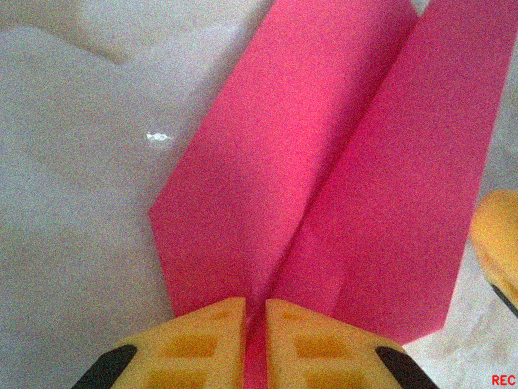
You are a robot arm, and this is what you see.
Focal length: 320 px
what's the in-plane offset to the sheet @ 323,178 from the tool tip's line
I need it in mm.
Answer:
right 22 mm, then up 32 mm
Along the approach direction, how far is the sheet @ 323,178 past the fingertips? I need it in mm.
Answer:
25 mm
